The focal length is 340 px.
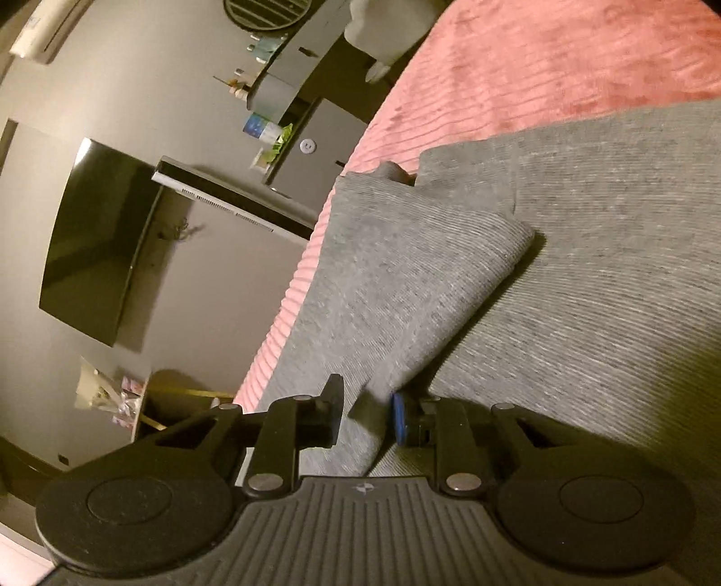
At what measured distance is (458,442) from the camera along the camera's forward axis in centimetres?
7.2

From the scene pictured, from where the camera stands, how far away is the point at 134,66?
39.14 inches

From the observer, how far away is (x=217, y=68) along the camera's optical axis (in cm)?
116.1

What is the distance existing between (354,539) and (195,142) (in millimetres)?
1673

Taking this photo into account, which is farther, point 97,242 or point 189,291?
point 189,291

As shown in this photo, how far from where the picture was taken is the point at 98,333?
4.607 ft

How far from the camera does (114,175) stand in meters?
1.189

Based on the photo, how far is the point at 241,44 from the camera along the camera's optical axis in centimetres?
114.2

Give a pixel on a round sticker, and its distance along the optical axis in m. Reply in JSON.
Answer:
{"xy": [308, 145], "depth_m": 1.171}

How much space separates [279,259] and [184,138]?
81.8 centimetres

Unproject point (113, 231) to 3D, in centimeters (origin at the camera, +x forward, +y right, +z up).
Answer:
(128.4, -124.8, 36.5)

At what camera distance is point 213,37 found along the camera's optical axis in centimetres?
107.7

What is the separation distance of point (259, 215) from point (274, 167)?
0.250 meters

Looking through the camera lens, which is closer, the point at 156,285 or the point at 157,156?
the point at 157,156

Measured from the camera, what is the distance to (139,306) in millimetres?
1541

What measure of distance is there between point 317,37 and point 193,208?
100.6 cm

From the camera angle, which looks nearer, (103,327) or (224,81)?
(224,81)

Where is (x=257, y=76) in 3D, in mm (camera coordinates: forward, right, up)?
(1085, -446, 930)

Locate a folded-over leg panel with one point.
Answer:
[406,280]
